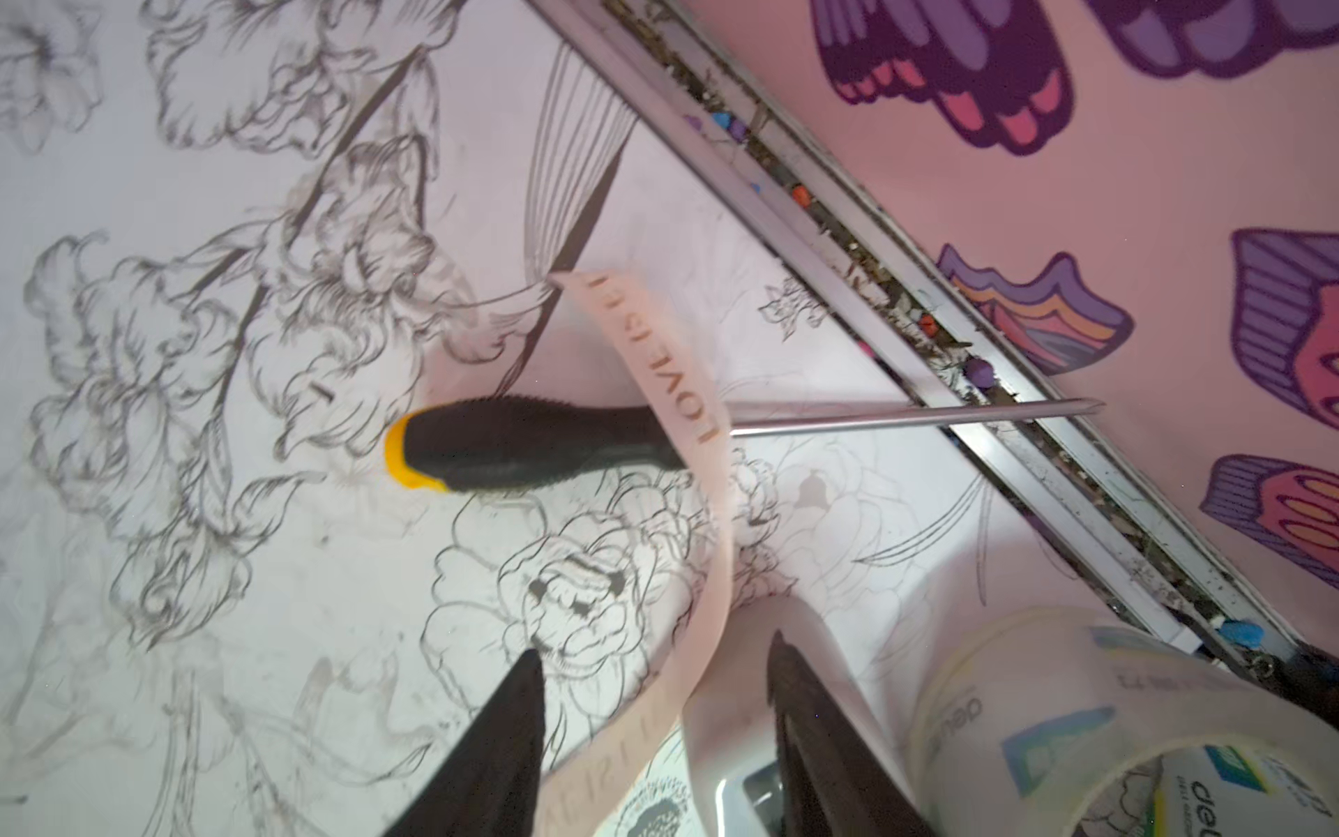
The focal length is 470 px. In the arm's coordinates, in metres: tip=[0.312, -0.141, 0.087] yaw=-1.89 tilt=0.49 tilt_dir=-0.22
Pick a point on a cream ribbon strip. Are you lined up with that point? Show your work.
Cream ribbon strip: pixel (588, 786)
Spot straight below the gripper: (663, 560)
Error right in the image ≈ -0.027 m
Error up in the image ≈ -0.076 m
Image right, in the arm's axes = (cos(yaw), sin(yaw)) = (cos(-1.89), sin(-1.89)) = (-0.314, -0.949)
Image up, in the arm's axes = (-sin(yaw), cos(yaw)) = (0.949, -0.314)
Move = error right * image right + error up * image up = -0.027 * (-0.314, -0.949) + (-0.076) * (0.949, -0.314) = (-0.064, 0.049) m
Goal = tip + move = (0.312, -0.141) + (-0.064, 0.049) = (0.248, -0.092) m
Length of the move = sqrt((-0.064)^2 + 0.049^2) = 0.081 m
Lined up (within 0.02 m)? 0.081 >= 0.02, so no
